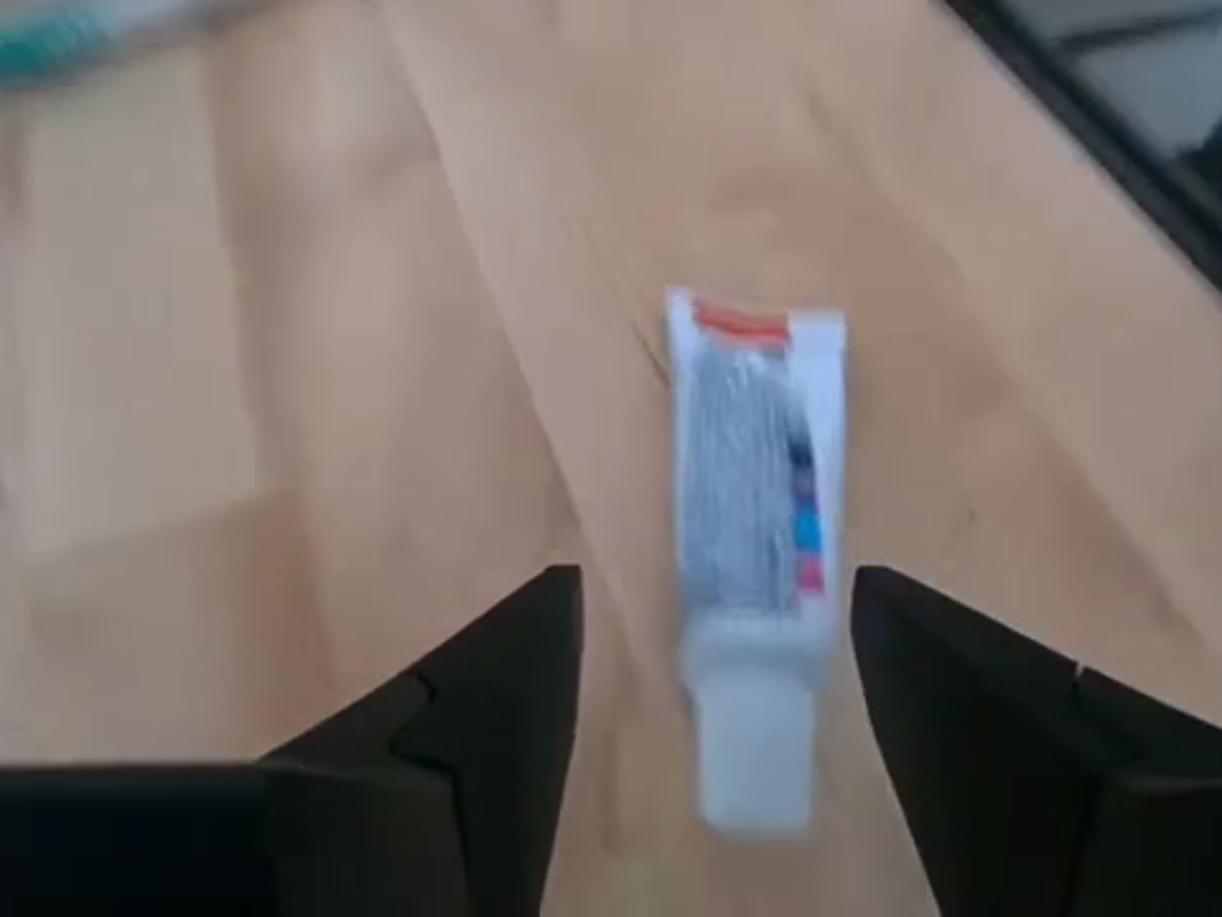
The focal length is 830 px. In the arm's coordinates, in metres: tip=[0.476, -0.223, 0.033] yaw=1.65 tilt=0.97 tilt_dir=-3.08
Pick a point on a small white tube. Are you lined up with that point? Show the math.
Small white tube: pixel (749, 551)
Spot straight below the gripper: (709, 684)
Gap right in the picture ≈ 0.008 m
Gap up in the picture ≈ 0.020 m
Picture right, in the arm's axes = (cos(yaw), sin(yaw)) = (cos(1.65), sin(1.65)) = (-0.079, 0.997)
Picture up, in the arm's axes = (-sin(yaw), cos(yaw)) = (-0.997, -0.079)
Move = gap right × picture right + gap up × picture up = 0.008 × (-0.079, 0.997) + 0.020 × (-0.997, -0.079) = (-0.021, 0.006) m
Target = tip + move = (0.476, -0.223) + (-0.021, 0.006) = (0.455, -0.217) m
Distance to move = √((-0.021)² + 0.006²) = 0.022 m
Lined up (within 0.02 m)? 0.022 ≥ 0.02, so no
